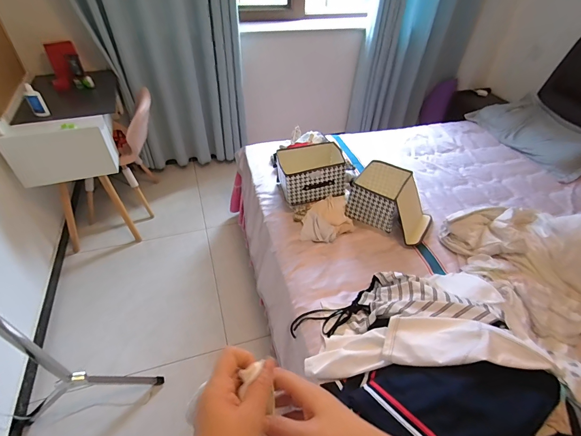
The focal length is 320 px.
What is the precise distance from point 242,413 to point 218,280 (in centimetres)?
151.4

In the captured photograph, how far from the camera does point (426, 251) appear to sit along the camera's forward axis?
1.283 m

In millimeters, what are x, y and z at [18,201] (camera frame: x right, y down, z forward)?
(-1333, -82, 1572)

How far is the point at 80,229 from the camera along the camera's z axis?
6.469 feet

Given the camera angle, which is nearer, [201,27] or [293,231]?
[293,231]

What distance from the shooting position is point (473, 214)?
4.039ft

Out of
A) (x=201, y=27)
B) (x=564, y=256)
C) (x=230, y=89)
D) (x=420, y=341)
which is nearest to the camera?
(x=420, y=341)

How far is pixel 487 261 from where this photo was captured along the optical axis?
1153 millimetres

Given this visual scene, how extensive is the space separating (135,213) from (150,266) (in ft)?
1.354

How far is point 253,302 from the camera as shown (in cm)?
162.4

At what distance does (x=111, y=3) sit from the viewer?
1.829 meters

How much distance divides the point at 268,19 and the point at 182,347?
6.996ft

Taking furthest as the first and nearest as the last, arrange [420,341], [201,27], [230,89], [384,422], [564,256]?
[230,89], [201,27], [564,256], [420,341], [384,422]

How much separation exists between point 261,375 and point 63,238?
6.473 ft

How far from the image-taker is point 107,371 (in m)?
1.381

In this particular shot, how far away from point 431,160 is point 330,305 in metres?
1.157

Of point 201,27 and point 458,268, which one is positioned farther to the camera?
point 201,27

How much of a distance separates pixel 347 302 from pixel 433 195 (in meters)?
0.775

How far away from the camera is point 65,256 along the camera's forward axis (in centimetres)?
186.8

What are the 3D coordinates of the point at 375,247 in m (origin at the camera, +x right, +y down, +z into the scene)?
(0.340, 0.117, 1.277)

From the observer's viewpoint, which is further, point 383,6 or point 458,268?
point 383,6

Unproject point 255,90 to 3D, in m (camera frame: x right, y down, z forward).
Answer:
(-0.254, -0.930, 2.347)

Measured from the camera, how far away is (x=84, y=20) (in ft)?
5.874
